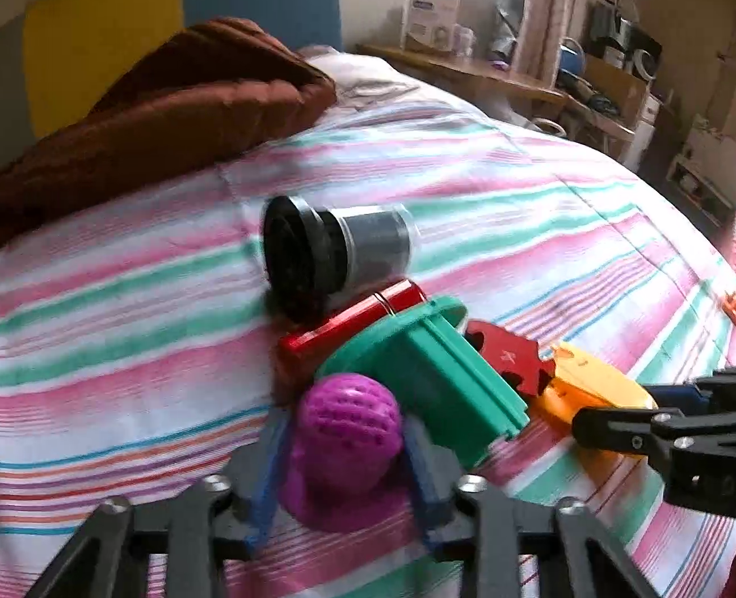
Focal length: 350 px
Measure the straight-line distance from the perforated purple plastic ball toy at (348, 428) to point (302, 468). A rough figure will do. Say it as you would aloud. Answer: twenty-eight millimetres
Check the photo: how much farther is point (517, 115) than the perforated purple plastic ball toy at (348, 428)? A rough figure will do. Say it as you would aloud. Answer: seven hundred seventy-eight millimetres
Looking at this photo, what's the depth of point (126, 192)? A rough figure will do. Say it as you would aloud. Answer: two hundred twenty-seven millimetres
I'd like the distance from the camera to point (302, 468). A rough figure will do. Say it as you would aloud. Answer: one hundred one millimetres
What's the range from the camera to point (264, 222)? A rough figure will do. Say it as you would aloud. Answer: one hundred fifty-six millimetres
